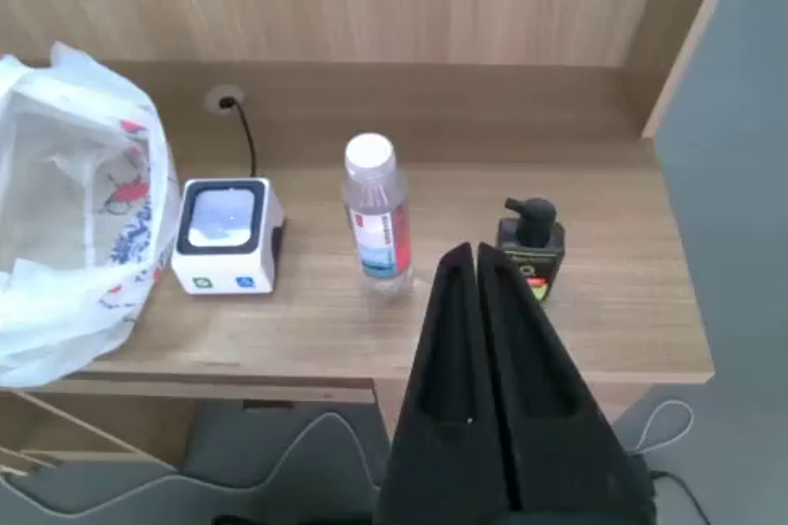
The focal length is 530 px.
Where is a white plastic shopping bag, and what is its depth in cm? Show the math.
Location: (26, 218)
Edges: (46, 68), (46, 382)
Size in pixels = 382 - 68 = 314 px
Real size: about 33.0 cm
Depth = focal length * real size / size in pixels = 530 * 33.0 / 314 = 55.7 cm
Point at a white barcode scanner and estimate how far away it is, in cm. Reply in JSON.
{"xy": [224, 237], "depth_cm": 54.9}
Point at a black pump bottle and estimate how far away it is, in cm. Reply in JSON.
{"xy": [532, 256], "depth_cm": 51.7}
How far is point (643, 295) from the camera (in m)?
0.609
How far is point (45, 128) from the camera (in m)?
0.607
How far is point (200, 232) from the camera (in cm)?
55.0
